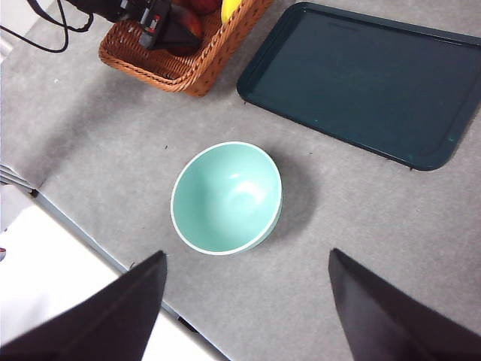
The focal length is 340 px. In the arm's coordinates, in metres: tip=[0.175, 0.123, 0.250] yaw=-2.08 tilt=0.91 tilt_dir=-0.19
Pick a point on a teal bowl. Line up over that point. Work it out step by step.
Teal bowl: pixel (227, 198)
Spot straight below the gripper: (336, 318)
Error right in the picture ≈ -0.109 m
Error up in the picture ≈ 0.132 m
Picture right, in the arm's axes = (cos(yaw), sin(yaw)) = (cos(-2.08), sin(-2.08)) = (-0.487, -0.873)
Picture up, in the arm's axes = (-sin(yaw), cos(yaw)) = (0.873, -0.487)
Move = error right * picture right + error up * picture up = -0.109 * (-0.487, -0.873) + 0.132 * (0.873, -0.487) = (0.168, 0.031) m
Goal = tip + move = (0.175, 0.123) + (0.168, 0.031) = (0.343, 0.154) m
Distance to move = sqrt(0.168^2 + 0.031^2) = 0.171 m
Lined up before the move (within 0.02 m)? 0.171 >= 0.02, so no
